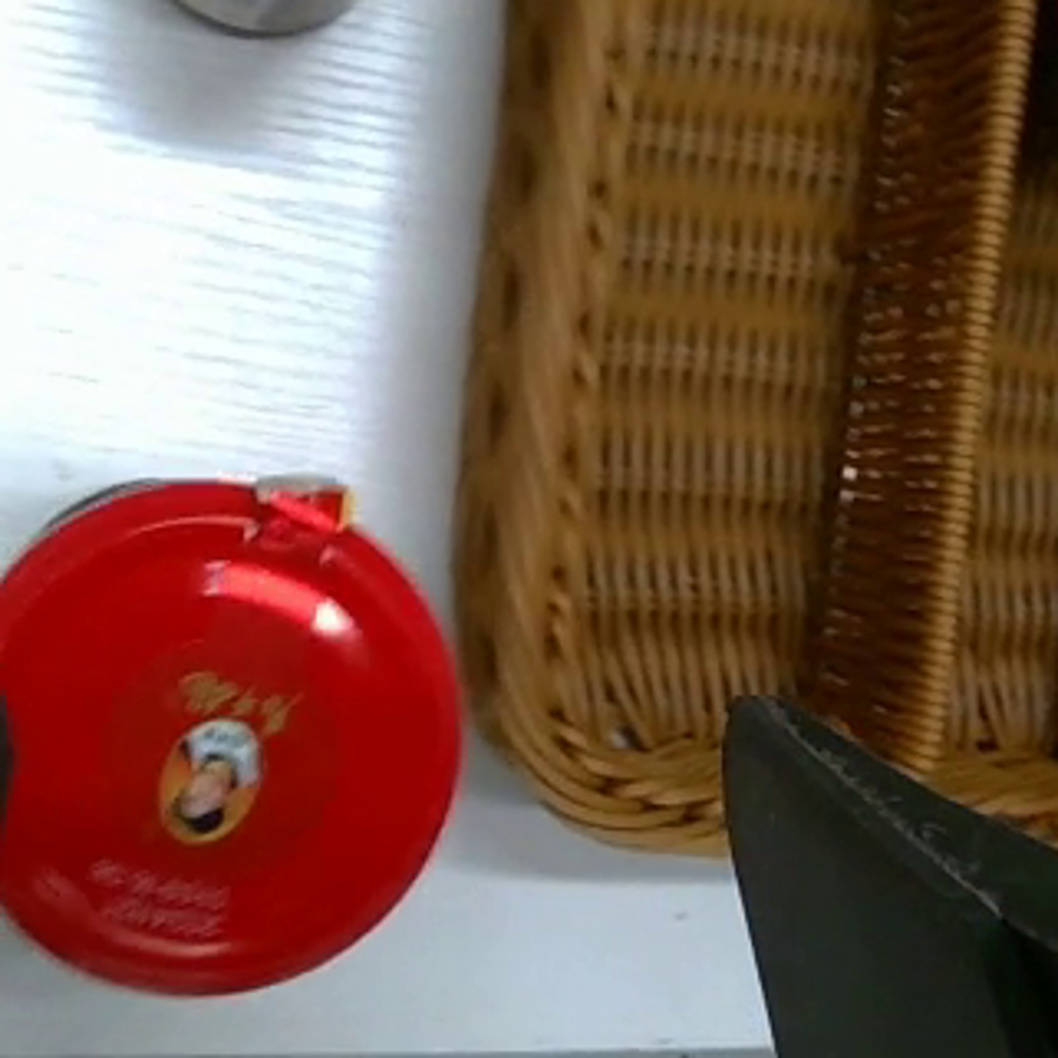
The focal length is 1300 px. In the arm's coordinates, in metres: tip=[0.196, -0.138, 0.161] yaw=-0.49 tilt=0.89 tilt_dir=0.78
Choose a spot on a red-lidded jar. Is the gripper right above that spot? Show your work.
Red-lidded jar: at (219, 670)
Spot straight below the gripper: (309, 697)
Offset right in the image ≈ -0.012 m
Offset up in the image ≈ 0.004 m
Image right, in the arm's axes = (cos(yaw), sin(yaw)) = (cos(-0.49), sin(-0.49)) = (0.882, -0.471)
Image up, in the arm's axes = (-sin(yaw), cos(yaw)) = (0.471, 0.882)
Move = offset right × image right + offset up × image up = -0.012 × (0.882, -0.471) + 0.004 × (0.471, 0.882) = (-0.009, 0.009) m
Goal = tip + move = (0.196, -0.138) + (-0.009, 0.009) = (0.187, -0.129) m
Distance to move = √((-0.009)² + 0.009²) = 0.013 m
Lined up (within 0.02 m)? 0.013 < 0.02, so yes
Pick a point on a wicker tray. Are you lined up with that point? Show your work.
Wicker tray: at (878, 416)
Spot straight below the gripper: (309, 697)
Offset right in the image ≈ 0.169 m
Offset up in the image ≈ 0.047 m
Image right, in the arm's axes = (cos(yaw), sin(yaw)) = (cos(-0.49), sin(-0.49)) = (0.882, -0.471)
Image up, in the arm's axes = (-sin(yaw), cos(yaw)) = (0.471, 0.882)
Move = offset right × image right + offset up × image up = 0.169 × (0.882, -0.471) + 0.047 × (0.471, 0.882) = (0.171, -0.038) m
Goal = tip + move = (0.196, -0.138) + (0.171, -0.038) = (0.367, -0.176) m
Distance to move = √(0.171² + (-0.038)²) = 0.175 m
Lined up (within 0.02 m)? 0.175 ≥ 0.02, so no
